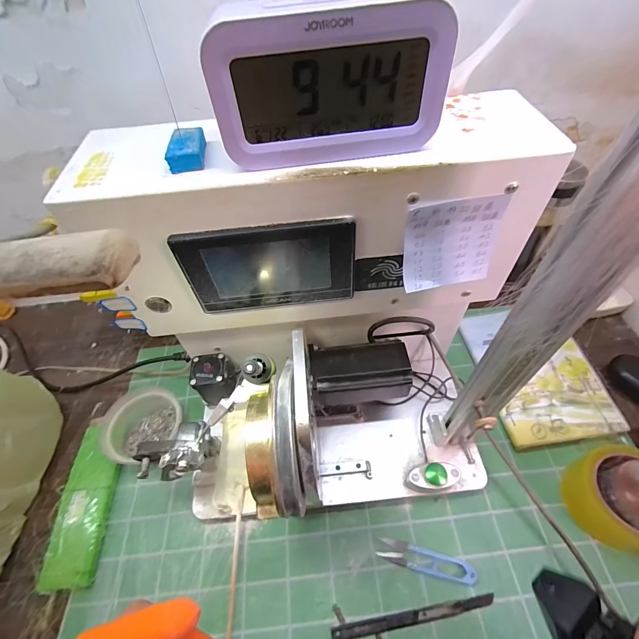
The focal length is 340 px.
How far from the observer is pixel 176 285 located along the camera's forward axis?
28.7cm

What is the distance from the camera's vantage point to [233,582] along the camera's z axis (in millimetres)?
363

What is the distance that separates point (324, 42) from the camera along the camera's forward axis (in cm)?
17.8

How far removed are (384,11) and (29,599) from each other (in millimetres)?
614

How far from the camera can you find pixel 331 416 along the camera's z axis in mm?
446

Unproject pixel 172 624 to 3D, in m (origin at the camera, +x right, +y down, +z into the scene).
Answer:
(-0.074, 0.152, 0.170)

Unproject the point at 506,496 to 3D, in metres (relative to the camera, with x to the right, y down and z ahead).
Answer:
(0.222, 0.210, 0.403)

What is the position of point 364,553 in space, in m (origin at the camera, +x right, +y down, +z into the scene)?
(0.051, 0.262, 0.380)

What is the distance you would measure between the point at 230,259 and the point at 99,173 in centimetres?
10.5

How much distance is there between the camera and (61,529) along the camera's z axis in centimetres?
40.8

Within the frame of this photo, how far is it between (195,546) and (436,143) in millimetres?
475

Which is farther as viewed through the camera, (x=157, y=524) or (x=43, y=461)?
(x=43, y=461)

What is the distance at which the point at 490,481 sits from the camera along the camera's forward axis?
41.3cm

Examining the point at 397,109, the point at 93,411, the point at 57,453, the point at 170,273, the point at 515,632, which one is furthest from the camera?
the point at 93,411

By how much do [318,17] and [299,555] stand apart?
0.47 m

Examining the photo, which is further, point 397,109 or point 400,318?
point 400,318

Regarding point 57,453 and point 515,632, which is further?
point 57,453

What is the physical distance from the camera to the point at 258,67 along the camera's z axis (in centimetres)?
18.5

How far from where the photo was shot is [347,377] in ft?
1.25

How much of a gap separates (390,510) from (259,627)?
0.593 feet

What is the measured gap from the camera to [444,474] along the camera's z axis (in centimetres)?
37.5

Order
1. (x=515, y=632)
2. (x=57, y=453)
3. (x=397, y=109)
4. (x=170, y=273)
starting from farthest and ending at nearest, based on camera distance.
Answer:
1. (x=57, y=453)
2. (x=515, y=632)
3. (x=170, y=273)
4. (x=397, y=109)

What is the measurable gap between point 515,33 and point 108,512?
756mm
